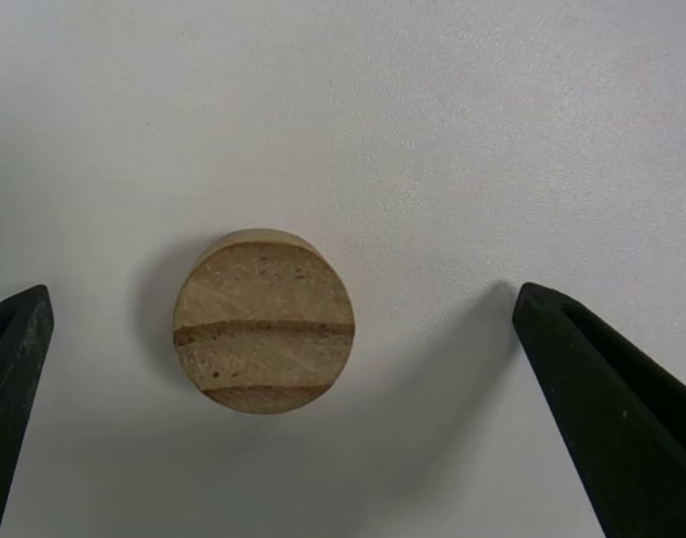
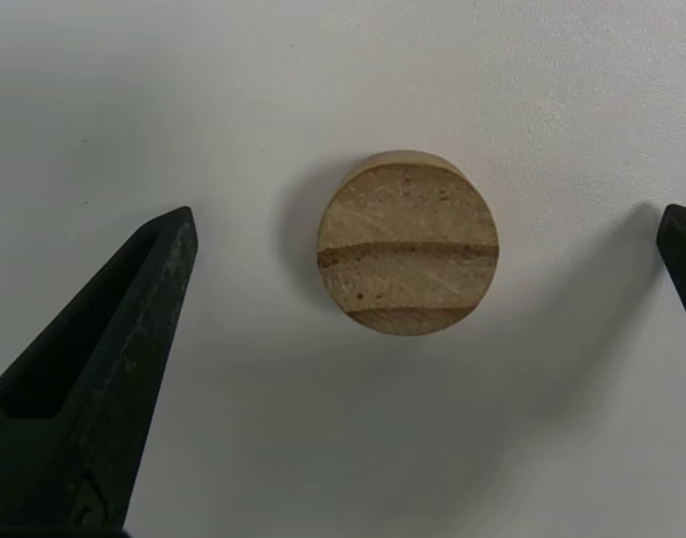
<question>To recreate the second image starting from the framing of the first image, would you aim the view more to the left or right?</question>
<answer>left</answer>
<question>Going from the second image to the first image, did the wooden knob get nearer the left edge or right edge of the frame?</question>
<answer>left edge</answer>
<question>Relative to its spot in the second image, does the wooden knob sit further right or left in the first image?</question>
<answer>left</answer>
